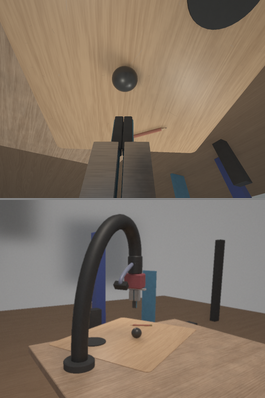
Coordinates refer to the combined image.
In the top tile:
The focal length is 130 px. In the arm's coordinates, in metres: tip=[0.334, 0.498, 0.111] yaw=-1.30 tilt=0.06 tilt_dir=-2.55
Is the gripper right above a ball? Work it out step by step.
Ball: pixel (124, 79)
Going straight down, the gripper lands at: (125, 69)
Error right in the image ~ -0.001 m
Error up in the image ~ -0.009 m
Image right, in the arm's axes = (cos(yaw), sin(yaw)) = (cos(-1.30), sin(-1.30)) = (0.267, -0.964)
Image up, in the arm's axes = (-sin(yaw), cos(yaw)) = (0.964, 0.267)
Move = error right * image right + error up * image up = -0.001 * (0.267, -0.964) + (-0.009) * (0.964, 0.267) = (-0.009, -0.001) m
Target = tip + move = (0.334, 0.498) + (-0.009, -0.001) = (0.325, 0.497) m
Length of the move = sqrt((-0.009)**2 + (-0.001)**2) = 0.009 m
Lined up (within 0.02 m)? 0.009 < 0.02, so yes
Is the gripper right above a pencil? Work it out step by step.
Pencil: pixel (149, 132)
Going straight down, the gripper lands at: (125, 69)
Error right in the image ~ 0.055 m
Error up in the image ~ -0.190 m
Image right, in the arm's axes = (cos(yaw), sin(yaw)) = (cos(-1.30), sin(-1.30)) = (0.267, -0.964)
Image up, in the arm's axes = (-sin(yaw), cos(yaw)) = (0.964, 0.267)
Move = error right * image right + error up * image up = 0.055 * (0.267, -0.964) + (-0.190) * (0.964, 0.267) = (-0.168, -0.104) m
Target = tip + move = (0.334, 0.498) + (-0.168, -0.104) = (0.166, 0.394) m
Length of the move = sqrt((-0.168)**2 + (-0.104)**2) = 0.198 m
Lined up (within 0.02 m)? 0.198 >= 0.02, so no
